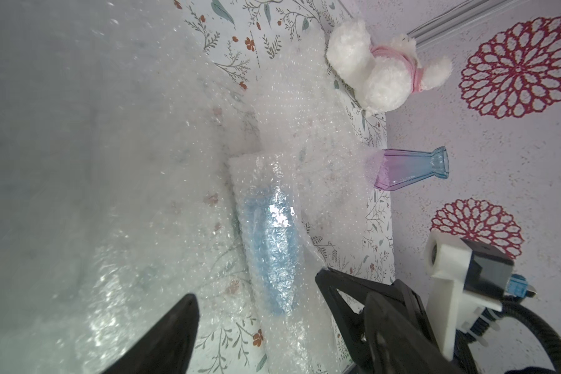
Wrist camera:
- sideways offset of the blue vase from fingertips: 257 millimeters right.
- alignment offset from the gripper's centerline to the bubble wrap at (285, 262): 1 millimeter right, 79 millimeters down.
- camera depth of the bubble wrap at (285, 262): 219 millimeters.
